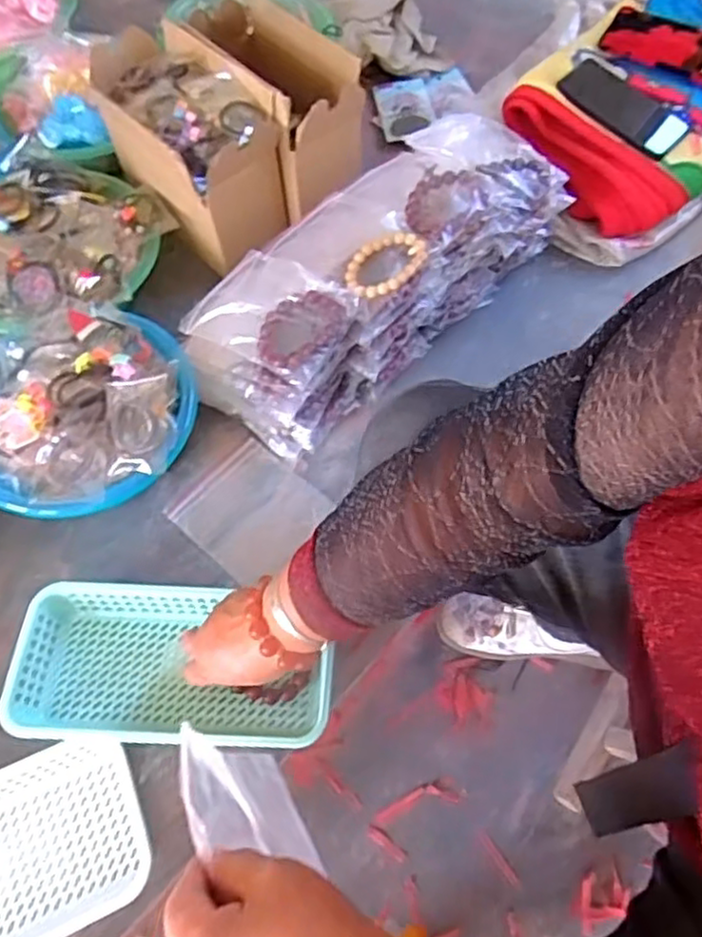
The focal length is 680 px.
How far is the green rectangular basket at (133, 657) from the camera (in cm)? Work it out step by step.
Endpoints: (10, 661), (333, 673)
Real span ≈ 28.3 cm
Span in the image = √((333 - 10)² + (673 - 661)²) = 323 px
Depth = focal length × real span / span in the image = 680 × 28.3 / 323 = 59.6 cm
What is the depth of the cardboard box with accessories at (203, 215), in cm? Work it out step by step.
Endpoints: (101, 44), (273, 240)
Real span ≈ 29.8 cm
Span in the image = √((273 - 101)² + (240 - 44)²) = 261 px
Depth = focal length × real span / span in the image = 680 × 29.8 / 261 = 77.6 cm
